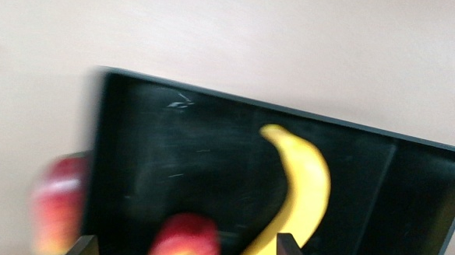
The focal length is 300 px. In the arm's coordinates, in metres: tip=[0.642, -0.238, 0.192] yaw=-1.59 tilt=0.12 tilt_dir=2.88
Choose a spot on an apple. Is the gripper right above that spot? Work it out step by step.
Apple: at (183, 253)
Where the gripper would land: (203, 147)
Error right in the picture: about -0.020 m
Error up in the picture: about -0.094 m
Picture right, in the arm's axes = (cos(yaw), sin(yaw)) = (cos(-1.59), sin(-1.59)) = (-0.019, -1.000)
Picture up, in the arm's axes = (-sin(yaw), cos(yaw)) = (1.000, -0.019)
Move = error right * picture right + error up * picture up = -0.020 * (-0.019, -1.000) + (-0.094) * (1.000, -0.019) = (-0.094, 0.022) m
Goal = tip + move = (0.642, -0.238) + (-0.094, 0.022) = (0.548, -0.216) m
Length of the move = sqrt((-0.094)^2 + 0.022^2) = 0.097 m
Lined up (within 0.02 m)? 0.097 >= 0.02, so no
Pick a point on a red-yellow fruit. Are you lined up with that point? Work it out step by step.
Red-yellow fruit: at (57, 204)
Where the gripper would land: (203, 147)
Error right in the picture: about -0.151 m
Error up in the picture: about -0.046 m
Picture right, in the arm's axes = (cos(yaw), sin(yaw)) = (cos(-1.59), sin(-1.59)) = (-0.019, -1.000)
Picture up, in the arm's axes = (-sin(yaw), cos(yaw)) = (1.000, -0.019)
Move = error right * picture right + error up * picture up = -0.151 * (-0.019, -1.000) + (-0.046) * (1.000, -0.019) = (-0.043, 0.152) m
Goal = tip + move = (0.642, -0.238) + (-0.043, 0.152) = (0.599, -0.086) m
Length of the move = sqrt((-0.043)^2 + 0.152^2) = 0.158 m
Lined up (within 0.02 m)? 0.158 >= 0.02, so no
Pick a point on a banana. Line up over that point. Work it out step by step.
Banana: at (292, 202)
Where the gripper would land: (203, 147)
Error right in the picture: about 0.099 m
Error up in the picture: about -0.059 m
Picture right, in the arm's axes = (cos(yaw), sin(yaw)) = (cos(-1.59), sin(-1.59)) = (-0.019, -1.000)
Picture up, in the arm's axes = (-sin(yaw), cos(yaw)) = (1.000, -0.019)
Move = error right * picture right + error up * picture up = 0.099 * (-0.019, -1.000) + (-0.059) * (1.000, -0.019) = (-0.061, -0.098) m
Goal = tip + move = (0.642, -0.238) + (-0.061, -0.098) = (0.581, -0.336) m
Length of the move = sqrt((-0.061)^2 + (-0.098)^2) = 0.115 m
Lined up to begin with (within 0.02 m)? 0.115 >= 0.02, so no
